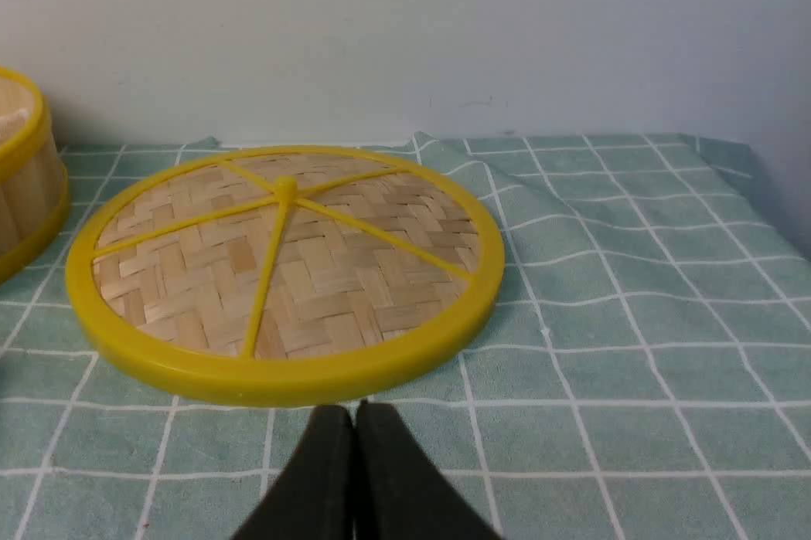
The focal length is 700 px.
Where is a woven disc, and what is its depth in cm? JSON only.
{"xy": [273, 260], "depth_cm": 38.3}
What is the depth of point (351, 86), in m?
0.560
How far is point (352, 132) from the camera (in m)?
0.583
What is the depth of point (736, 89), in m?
0.562
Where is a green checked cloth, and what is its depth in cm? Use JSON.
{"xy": [610, 422], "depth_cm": 32.5}
